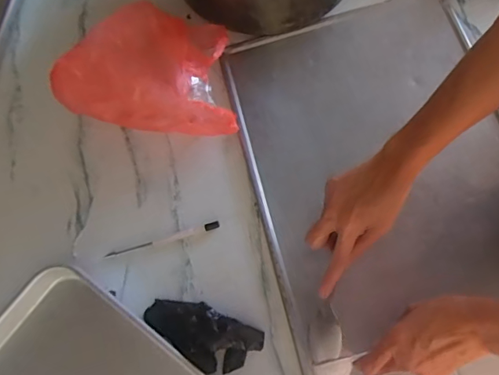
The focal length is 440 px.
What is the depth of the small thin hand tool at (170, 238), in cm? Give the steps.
Edges: (105, 258), (220, 224)
Actual size across the view ≈ 14.7 cm
Size in pixels = √((220 - 105)² + (258 - 224)²) = 120 px
Distance from the camera = focal length · actual size / size in pixels = 440 · 14.7 / 120 = 53.9 cm
